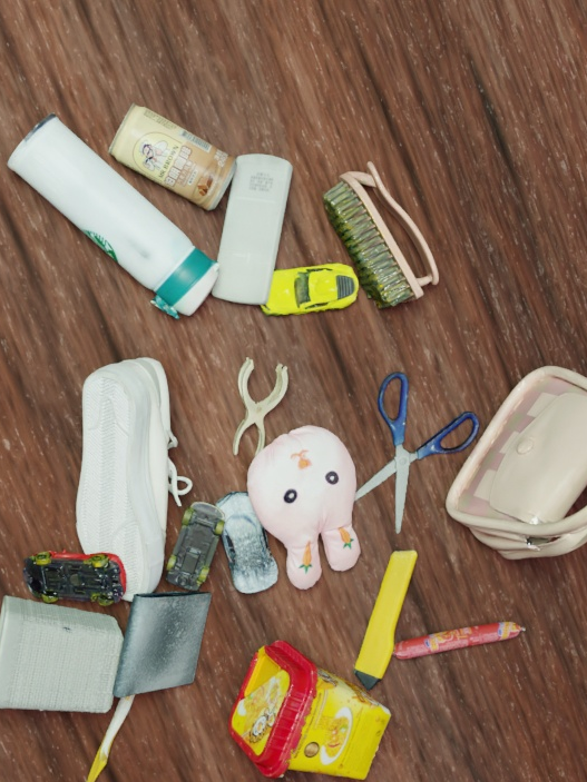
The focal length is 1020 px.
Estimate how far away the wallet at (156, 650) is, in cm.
99.3
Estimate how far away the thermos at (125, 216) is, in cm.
98.6
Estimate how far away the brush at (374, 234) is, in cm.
103.7
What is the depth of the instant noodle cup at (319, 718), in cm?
101.8
